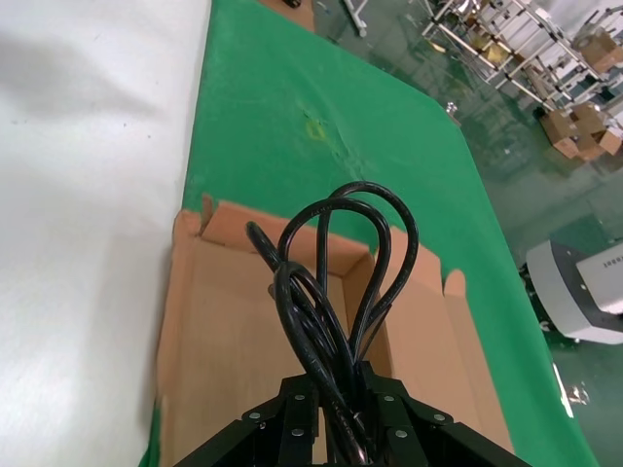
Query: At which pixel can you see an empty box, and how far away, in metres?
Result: <225, 332>, 0.34 m
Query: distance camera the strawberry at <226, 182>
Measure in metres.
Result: Strawberry not found.
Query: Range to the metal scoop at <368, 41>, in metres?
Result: Not in this picture.
